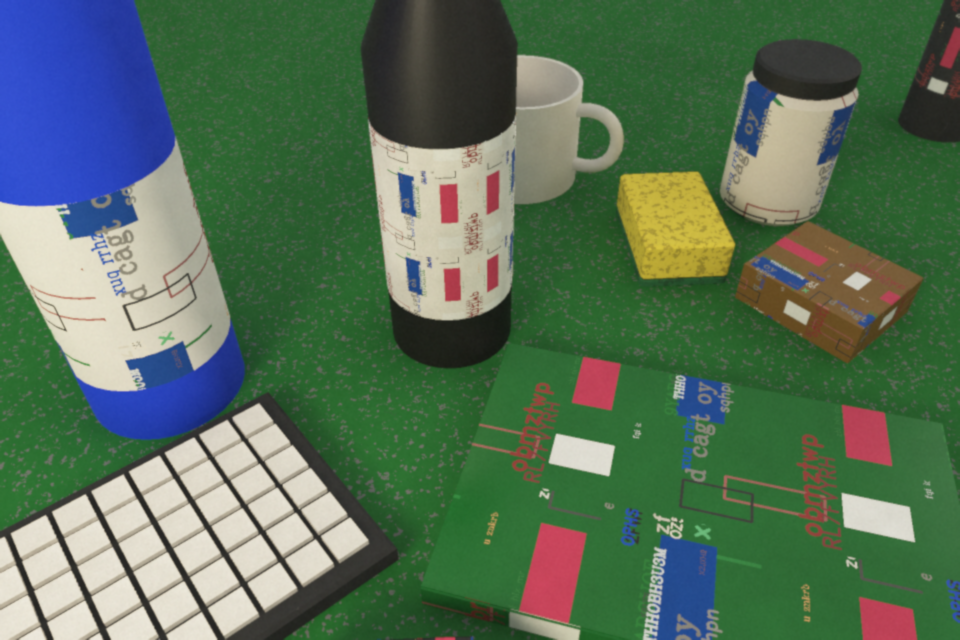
**i need the depth for the sponge seen at 673,230
[A] 516 mm
[B] 2633 mm
[C] 889 mm
[D] 1530 mm**
[A] 516 mm

**closer to camera: the jar seen at 789,130 or the book seen at 695,512?
[A] the book
[B] the jar**
[A] the book

**Does the camera see pixel 94,230 from a shorter distance than the box seen at 827,290?
[A] Yes
[B] No**
[A] Yes

**How far are the box seen at 827,290 and the book seen at 695,512 from each other?
[A] 461 mm
[B] 186 mm
[C] 292 mm**
[B] 186 mm

**Pixel 692,233 — depth?
[A] 514 mm
[B] 161 mm
[C] 288 mm
[D] 917 mm**
[A] 514 mm

**Okay, pixel 721,520 versus pixel 558,183: which one's closer to the camera?
[A] pixel 721,520
[B] pixel 558,183**
[A] pixel 721,520

**Seen from the camera, which is farther off, pixel 682,458 or pixel 906,276?
[A] pixel 906,276
[B] pixel 682,458**
[A] pixel 906,276

**Please compute the straight-line distance between pixel 132,154 and the sponge seen at 673,230.
[A] 160 mm
[B] 334 mm**
[B] 334 mm

